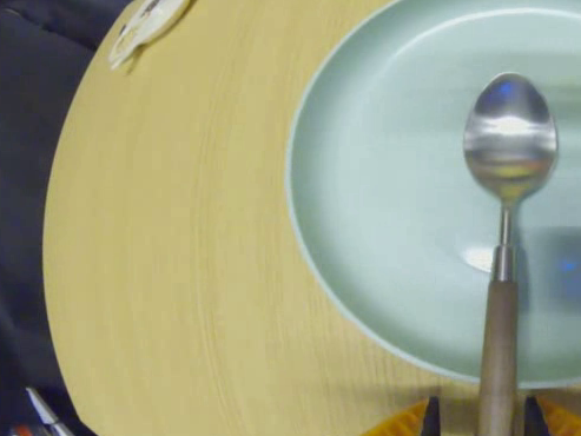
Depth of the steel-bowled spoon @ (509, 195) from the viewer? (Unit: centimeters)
Somewhere near 12.6 centimeters.
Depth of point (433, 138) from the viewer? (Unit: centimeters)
Somewhere near 15.2 centimeters.
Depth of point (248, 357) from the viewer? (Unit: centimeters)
Somewhere near 20.1 centimeters.
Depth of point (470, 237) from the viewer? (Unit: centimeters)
Somewhere near 13.5 centimeters.
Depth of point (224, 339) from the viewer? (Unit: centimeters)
Somewhere near 21.3 centimeters.
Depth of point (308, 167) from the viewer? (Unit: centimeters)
Somewhere near 16.8 centimeters.
